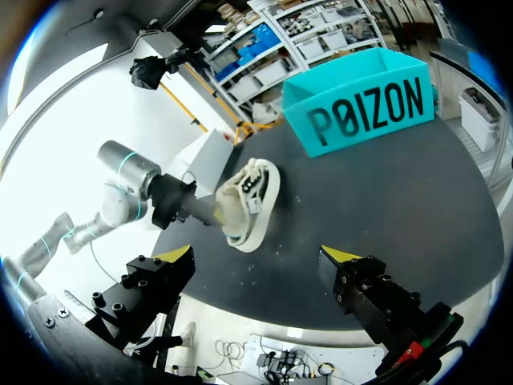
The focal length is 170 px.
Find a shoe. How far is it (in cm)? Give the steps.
Position in the image: (246, 196)
Edge pixels: (216, 194), (271, 211)
Apparent span = sqrt((271 - 216)^2 + (211 - 194)^2) = 58 px
Actual span ≈ 13.5 cm
Depth = focal length * actual span / apparent span = 170 * 13.5 / 58 = 39.6 cm
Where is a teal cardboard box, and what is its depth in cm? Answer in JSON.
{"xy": [364, 95], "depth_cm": 26.3}
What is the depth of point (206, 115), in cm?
219.7
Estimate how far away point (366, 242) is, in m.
0.23
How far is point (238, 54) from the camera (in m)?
2.09
